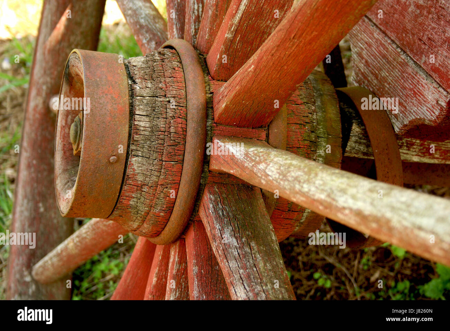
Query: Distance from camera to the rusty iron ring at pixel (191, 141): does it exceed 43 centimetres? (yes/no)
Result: yes
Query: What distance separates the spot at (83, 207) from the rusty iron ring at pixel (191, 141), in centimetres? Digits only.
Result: 15.9
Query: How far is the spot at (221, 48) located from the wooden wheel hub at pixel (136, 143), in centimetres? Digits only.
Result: 15.6
